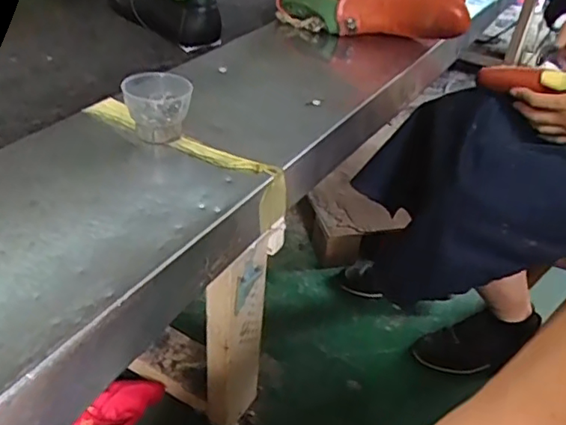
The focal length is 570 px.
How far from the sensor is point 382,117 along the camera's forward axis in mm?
783

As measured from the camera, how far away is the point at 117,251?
0.427 metres

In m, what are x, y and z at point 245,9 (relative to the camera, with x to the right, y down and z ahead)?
(-0.068, -0.374, 1.055)

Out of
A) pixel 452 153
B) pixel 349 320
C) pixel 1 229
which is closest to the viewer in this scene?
pixel 1 229

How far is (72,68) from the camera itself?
30.01 inches

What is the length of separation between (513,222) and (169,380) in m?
0.656

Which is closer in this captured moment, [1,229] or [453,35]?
[1,229]

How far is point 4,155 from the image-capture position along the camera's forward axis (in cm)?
51.1

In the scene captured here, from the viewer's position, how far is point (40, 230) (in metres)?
0.439

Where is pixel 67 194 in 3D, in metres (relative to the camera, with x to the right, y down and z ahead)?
(-0.178, -0.015, 0.475)

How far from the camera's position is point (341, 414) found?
1.134 meters

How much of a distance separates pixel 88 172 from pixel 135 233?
0.310 ft

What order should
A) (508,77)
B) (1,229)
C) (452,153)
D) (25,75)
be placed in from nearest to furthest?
(1,229) → (25,75) → (508,77) → (452,153)

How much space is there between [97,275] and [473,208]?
65.6 centimetres

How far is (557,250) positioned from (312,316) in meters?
0.574

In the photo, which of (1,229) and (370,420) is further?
(370,420)

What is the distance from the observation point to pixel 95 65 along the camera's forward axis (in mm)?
773

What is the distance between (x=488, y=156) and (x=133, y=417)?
0.759 m

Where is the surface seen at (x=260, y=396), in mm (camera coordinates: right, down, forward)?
(-44, 364, 1132)

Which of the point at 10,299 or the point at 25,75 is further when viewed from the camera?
the point at 25,75

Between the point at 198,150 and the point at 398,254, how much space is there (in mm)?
590

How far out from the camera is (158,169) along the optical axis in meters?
0.537

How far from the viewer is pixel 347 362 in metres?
1.232
